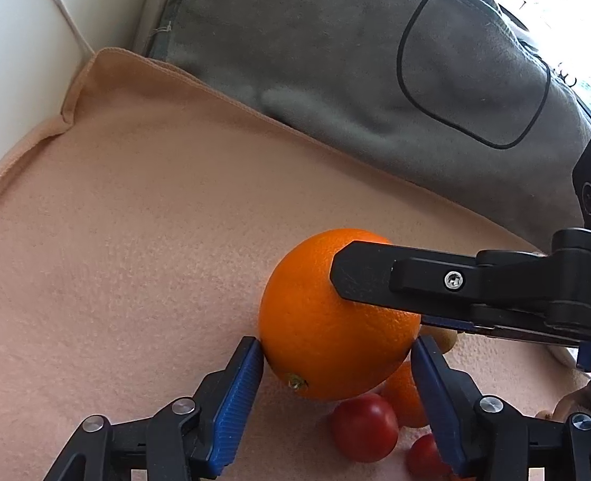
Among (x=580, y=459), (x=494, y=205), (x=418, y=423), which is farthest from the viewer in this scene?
(x=494, y=205)

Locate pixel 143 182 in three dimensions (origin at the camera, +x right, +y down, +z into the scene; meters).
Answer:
(-0.094, -0.036, 0.183)

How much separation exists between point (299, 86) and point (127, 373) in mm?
246

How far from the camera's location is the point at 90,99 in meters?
0.191

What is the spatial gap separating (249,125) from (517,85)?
0.242m

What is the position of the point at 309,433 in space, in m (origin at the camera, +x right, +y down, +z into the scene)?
(0.004, 0.086, 0.127)

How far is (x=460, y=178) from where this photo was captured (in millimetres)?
278

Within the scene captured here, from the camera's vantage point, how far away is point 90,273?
0.134m

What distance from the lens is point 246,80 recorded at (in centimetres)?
25.7

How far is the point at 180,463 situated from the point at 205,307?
9.7 centimetres

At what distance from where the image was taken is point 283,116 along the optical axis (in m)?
0.267

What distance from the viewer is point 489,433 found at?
2.28 inches

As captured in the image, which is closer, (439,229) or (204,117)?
(204,117)

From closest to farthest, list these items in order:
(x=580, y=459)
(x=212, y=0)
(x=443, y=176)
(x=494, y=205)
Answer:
(x=580, y=459) < (x=212, y=0) < (x=443, y=176) < (x=494, y=205)

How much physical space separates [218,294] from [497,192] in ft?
0.946

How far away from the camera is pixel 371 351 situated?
100mm

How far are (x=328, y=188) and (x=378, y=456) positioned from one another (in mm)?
194

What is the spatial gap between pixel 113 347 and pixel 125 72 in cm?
19.1

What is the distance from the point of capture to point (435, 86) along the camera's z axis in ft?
0.754

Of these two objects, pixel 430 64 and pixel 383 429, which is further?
pixel 430 64

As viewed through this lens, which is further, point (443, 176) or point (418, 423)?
point (443, 176)

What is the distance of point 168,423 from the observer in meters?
0.069

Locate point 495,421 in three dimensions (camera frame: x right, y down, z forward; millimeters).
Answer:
(47, 44, 59)
